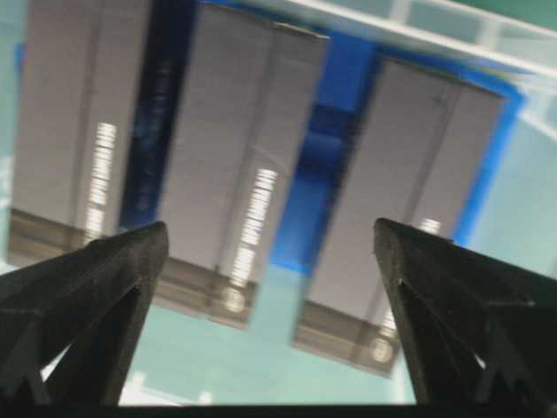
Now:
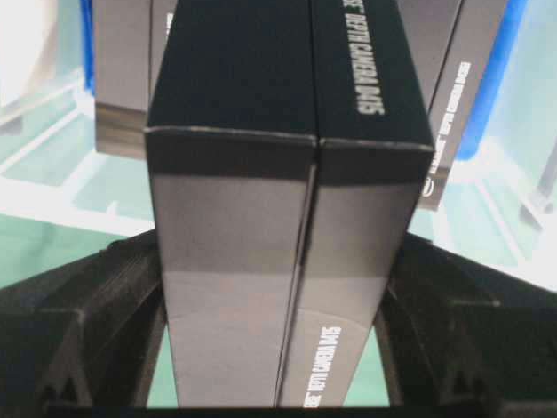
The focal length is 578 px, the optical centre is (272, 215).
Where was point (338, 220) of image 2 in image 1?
out of view
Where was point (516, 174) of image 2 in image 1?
hidden
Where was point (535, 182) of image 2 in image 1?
hidden
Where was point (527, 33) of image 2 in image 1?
[501, 184]
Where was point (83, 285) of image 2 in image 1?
on the gripper
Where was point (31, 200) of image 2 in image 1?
out of view
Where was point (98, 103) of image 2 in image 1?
[14, 210]
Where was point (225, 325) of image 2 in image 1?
out of view
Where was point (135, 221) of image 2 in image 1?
hidden
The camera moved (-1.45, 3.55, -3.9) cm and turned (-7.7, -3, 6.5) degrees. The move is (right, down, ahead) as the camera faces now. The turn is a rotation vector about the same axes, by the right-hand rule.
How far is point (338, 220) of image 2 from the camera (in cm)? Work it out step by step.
In image 1: out of view, so can't triangulate
Depth ≈ 10.7 cm
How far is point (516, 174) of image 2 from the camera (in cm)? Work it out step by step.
In image 1: hidden, so can't triangulate
Depth ≈ 34.1 cm
